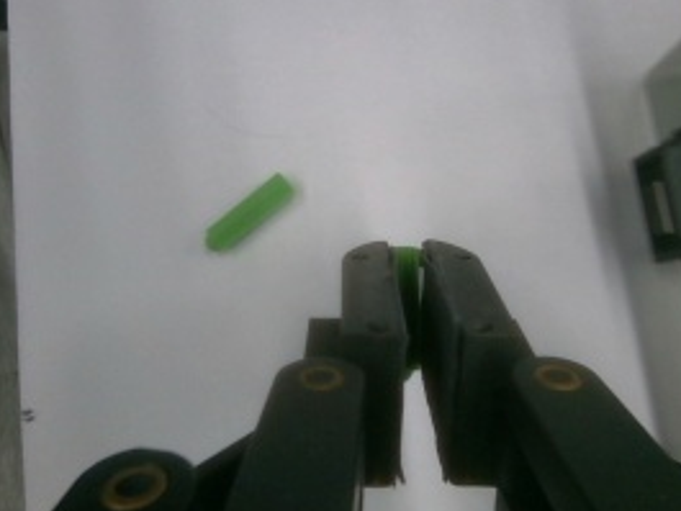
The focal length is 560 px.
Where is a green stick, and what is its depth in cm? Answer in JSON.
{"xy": [247, 211], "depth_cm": 13.8}
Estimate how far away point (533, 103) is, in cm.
14.6
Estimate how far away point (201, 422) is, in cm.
13.5
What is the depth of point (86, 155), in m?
0.144
